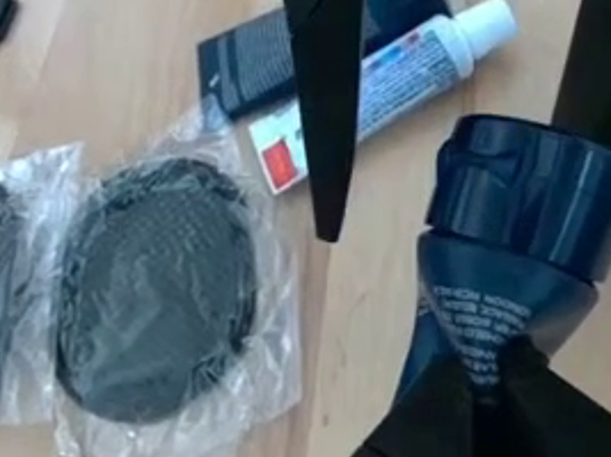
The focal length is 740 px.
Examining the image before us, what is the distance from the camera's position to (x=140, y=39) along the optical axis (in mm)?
328

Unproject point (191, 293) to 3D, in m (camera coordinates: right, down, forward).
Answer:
(-0.036, 0.021, 0.248)

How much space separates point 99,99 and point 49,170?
42mm

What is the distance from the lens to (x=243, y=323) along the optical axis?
241 millimetres

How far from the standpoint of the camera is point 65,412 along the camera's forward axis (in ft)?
0.822

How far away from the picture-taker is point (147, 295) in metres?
0.252

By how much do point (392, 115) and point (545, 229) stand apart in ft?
0.543

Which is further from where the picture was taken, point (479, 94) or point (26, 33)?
point (26, 33)

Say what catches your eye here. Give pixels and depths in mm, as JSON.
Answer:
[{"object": "dark blue squeeze tube", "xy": [497, 286], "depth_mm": 94}, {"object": "white printed tube", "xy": [390, 81], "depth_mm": 253}, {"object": "flat dark packet", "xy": [255, 62], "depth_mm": 284}]

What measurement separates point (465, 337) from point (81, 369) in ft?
0.605

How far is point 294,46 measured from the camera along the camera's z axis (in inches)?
4.53

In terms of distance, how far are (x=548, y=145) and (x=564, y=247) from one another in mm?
14

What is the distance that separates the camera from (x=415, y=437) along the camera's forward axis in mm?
74

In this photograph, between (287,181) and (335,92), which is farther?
(287,181)

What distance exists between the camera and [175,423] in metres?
0.236

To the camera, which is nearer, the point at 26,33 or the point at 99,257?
the point at 99,257

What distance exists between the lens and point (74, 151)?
0.296m

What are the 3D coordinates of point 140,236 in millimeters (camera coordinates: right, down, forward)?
(-55, 3, 262)
